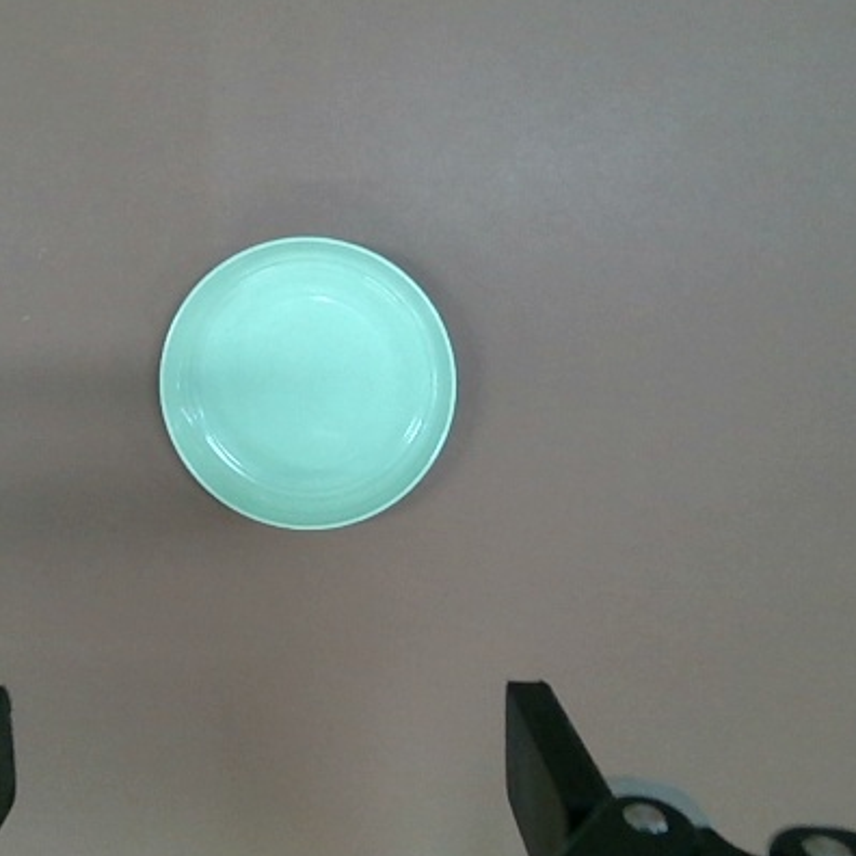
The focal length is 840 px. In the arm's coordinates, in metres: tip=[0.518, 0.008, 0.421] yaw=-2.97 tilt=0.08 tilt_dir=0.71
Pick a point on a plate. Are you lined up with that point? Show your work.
Plate: at (305, 364)
Spot straight below the gripper: (335, 385)
Gap right in the picture ≈ -0.020 m
Gap up in the picture ≈ 0.015 m
Picture right, in the arm's axes = (cos(yaw), sin(yaw)) = (cos(-2.97), sin(-2.97)) = (-0.985, -0.171)
Picture up, in the arm's axes = (-sin(yaw), cos(yaw)) = (0.171, -0.985)
Move = gap right × picture right + gap up × picture up = -0.020 × (-0.985, -0.171) + 0.015 × (0.171, -0.985) = (0.022, -0.011) m
Goal = tip + move = (0.518, 0.008) + (0.022, -0.011) = (0.540, -0.003) m
Length of the move = √(0.022² + (-0.011)²) = 0.025 m
Lined up (within 0.02 m)? 0.025 ≥ 0.02, so no
